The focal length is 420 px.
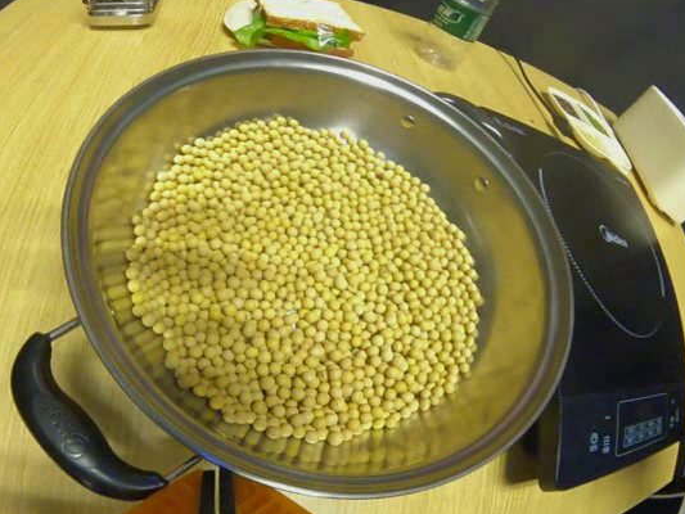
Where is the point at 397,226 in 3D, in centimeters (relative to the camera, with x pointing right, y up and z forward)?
(3.7, 2.2, 26.7)

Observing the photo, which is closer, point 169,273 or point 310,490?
point 310,490

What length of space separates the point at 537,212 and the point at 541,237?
0.060 ft

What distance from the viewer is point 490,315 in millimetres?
253

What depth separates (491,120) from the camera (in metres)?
0.307

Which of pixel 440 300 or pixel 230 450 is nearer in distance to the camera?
pixel 230 450

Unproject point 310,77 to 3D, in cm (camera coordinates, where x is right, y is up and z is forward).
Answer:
(-1.3, 13.6, 25.5)

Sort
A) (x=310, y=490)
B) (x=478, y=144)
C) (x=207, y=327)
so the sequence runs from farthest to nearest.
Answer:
(x=478, y=144) → (x=207, y=327) → (x=310, y=490)

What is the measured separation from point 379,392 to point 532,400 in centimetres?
8.7

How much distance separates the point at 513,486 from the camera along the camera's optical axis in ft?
0.711

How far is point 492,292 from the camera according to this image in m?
0.261

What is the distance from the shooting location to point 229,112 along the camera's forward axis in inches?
9.50

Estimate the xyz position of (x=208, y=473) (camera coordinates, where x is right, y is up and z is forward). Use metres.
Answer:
(-0.041, -0.086, 0.120)

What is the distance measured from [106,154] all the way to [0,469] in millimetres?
187

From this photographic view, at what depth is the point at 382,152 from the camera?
0.948ft

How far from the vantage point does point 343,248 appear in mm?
245

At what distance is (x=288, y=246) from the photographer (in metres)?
0.231

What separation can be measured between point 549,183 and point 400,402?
229mm

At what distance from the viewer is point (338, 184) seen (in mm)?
267

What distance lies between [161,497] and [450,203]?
26.3 centimetres

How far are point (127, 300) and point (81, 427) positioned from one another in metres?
0.077

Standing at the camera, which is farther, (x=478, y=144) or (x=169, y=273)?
(x=478, y=144)

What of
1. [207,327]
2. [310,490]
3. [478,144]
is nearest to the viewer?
[310,490]
